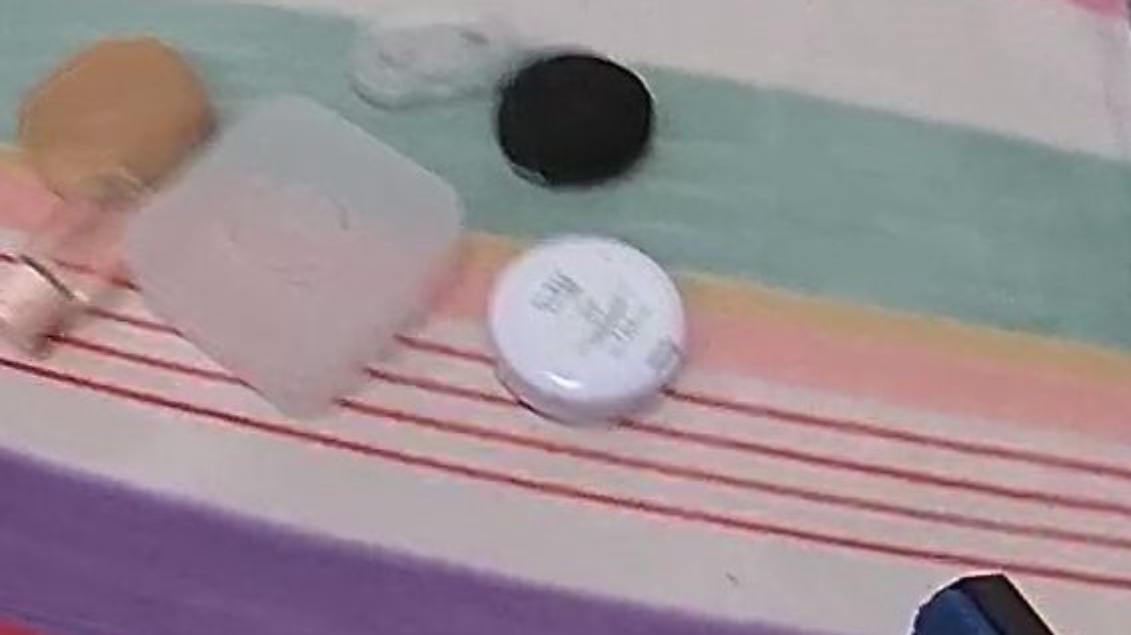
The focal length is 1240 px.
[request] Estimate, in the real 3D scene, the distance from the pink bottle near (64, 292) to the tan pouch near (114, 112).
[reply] Estimated: 2.9 inches.
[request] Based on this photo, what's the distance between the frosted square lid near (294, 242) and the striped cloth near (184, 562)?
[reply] ~3.9 inches
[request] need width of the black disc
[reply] About 2.1 inches, judging by the image.
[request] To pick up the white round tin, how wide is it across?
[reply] 2.3 inches, roughly.
